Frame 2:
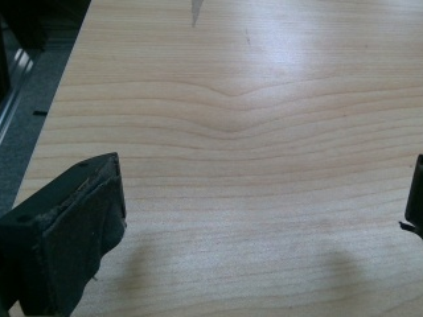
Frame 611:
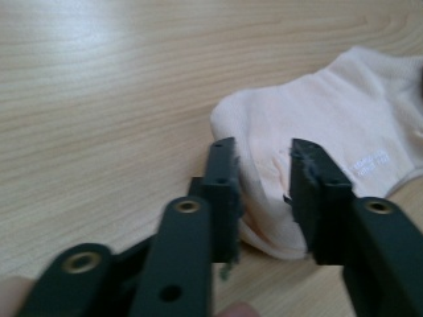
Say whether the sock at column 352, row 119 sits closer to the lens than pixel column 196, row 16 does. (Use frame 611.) Yep
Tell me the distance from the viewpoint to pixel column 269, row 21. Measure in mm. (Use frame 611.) 240
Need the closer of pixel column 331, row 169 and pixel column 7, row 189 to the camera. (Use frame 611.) pixel column 331, row 169
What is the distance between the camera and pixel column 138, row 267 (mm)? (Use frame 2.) 105
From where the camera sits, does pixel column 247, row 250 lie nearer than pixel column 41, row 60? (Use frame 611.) Yep
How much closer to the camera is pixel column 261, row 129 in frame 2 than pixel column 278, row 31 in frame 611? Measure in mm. 96
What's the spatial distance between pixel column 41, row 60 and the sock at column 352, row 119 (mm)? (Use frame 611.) 176
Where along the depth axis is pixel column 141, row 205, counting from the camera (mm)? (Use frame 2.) 118
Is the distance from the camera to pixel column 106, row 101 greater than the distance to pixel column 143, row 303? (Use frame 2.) Yep
